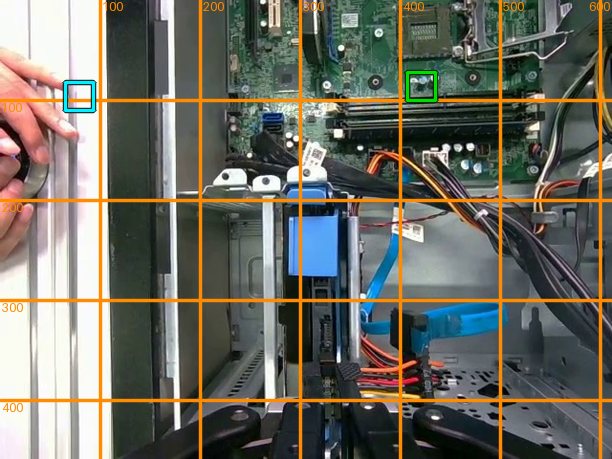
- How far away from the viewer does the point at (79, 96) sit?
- 0.347 meters.
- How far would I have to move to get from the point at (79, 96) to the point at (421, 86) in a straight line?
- 0.304 meters.
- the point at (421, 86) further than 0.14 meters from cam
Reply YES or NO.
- YES.
